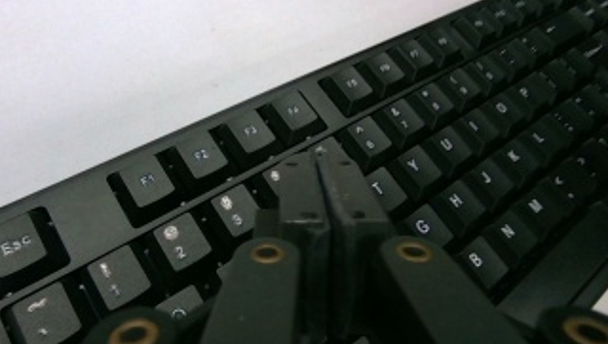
<question>Let me know the depth of the surface at <95, 38>.
A) 17.0 centimetres
B) 48.4 centimetres
C) 24.1 centimetres
D) 34.1 centimetres</question>
<answer>A</answer>
<question>From the camera, how far is the surface at <187, 158>?
A) 12.9 centimetres
B) 25.0 centimetres</question>
<answer>A</answer>
<question>The keyboard at <466, 120> is how far from the camera?
A) 5.6 centimetres
B) 17.0 centimetres
C) 9.8 centimetres
D) 3.2 centimetres</question>
<answer>B</answer>
<question>need distance the surface at <576, 37> to the keyboard at <466, 120>
A) 5.1 centimetres
B) 3.5 centimetres
C) 10.6 centimetres
D) 7.4 centimetres</question>
<answer>C</answer>
<question>Where along the depth axis is the surface at <132, 189>, counting from the camera?
A) 12.0 centimetres
B) 7.1 centimetres
C) 20.5 centimetres
D) 34.9 centimetres</question>
<answer>A</answer>
<question>Find the distance between the surface at <270, 120> and the camera.
A) 6.8 centimetres
B) 10.1 centimetres
C) 15.0 centimetres
D) 4.6 centimetres</question>
<answer>C</answer>
